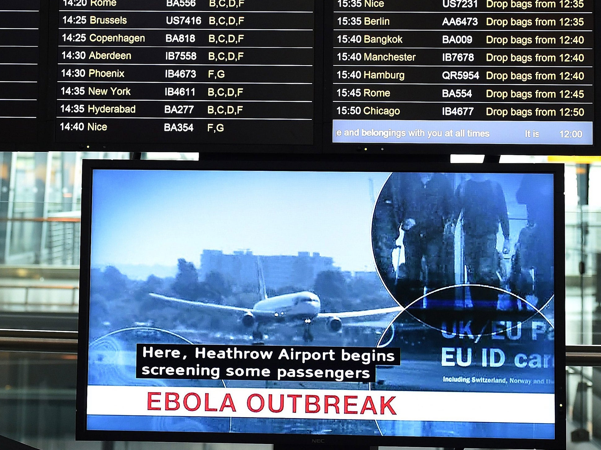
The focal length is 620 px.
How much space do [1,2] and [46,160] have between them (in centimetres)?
926

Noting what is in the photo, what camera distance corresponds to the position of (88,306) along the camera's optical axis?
2.10 meters

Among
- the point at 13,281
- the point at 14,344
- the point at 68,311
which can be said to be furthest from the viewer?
the point at 13,281

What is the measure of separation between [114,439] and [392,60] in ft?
5.21

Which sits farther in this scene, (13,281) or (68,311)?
(13,281)

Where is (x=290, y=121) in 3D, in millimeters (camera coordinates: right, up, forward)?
(-33, 357, 2139)

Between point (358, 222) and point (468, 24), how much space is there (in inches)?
30.7

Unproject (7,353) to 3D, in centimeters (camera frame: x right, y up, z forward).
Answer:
(-241, -106, 512)

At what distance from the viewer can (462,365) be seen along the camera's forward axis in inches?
80.4

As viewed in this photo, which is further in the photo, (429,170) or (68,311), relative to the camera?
(68,311)

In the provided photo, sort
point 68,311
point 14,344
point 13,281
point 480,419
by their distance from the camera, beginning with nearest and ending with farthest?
point 480,419, point 14,344, point 68,311, point 13,281

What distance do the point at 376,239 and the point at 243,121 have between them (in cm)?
61

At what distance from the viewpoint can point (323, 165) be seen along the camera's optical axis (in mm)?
2065

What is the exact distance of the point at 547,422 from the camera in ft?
6.66

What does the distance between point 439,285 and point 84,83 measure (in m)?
1.41

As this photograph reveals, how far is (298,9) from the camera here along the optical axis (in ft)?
7.02

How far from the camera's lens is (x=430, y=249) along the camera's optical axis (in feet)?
6.72

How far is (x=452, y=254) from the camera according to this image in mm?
2046

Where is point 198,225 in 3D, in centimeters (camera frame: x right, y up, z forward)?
(-34, 0, 209)

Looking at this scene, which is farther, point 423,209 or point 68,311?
point 68,311

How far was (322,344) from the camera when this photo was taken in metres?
2.06

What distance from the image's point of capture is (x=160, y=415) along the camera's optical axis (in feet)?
6.83

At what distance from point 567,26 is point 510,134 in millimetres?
429
